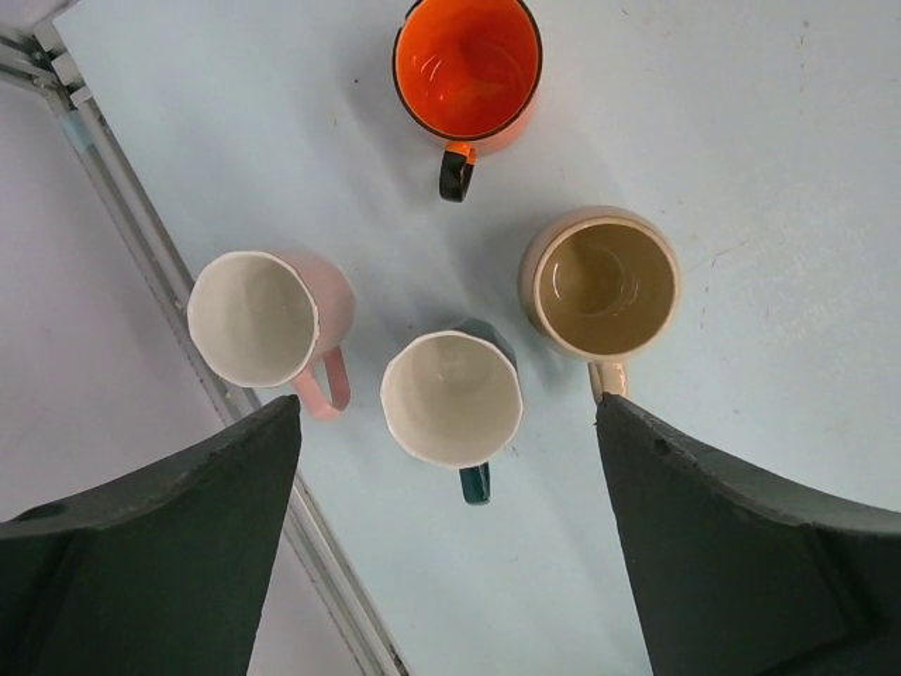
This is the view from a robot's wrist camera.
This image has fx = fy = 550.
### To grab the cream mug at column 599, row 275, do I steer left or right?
Right.

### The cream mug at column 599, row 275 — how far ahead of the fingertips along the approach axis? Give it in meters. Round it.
0.21 m.

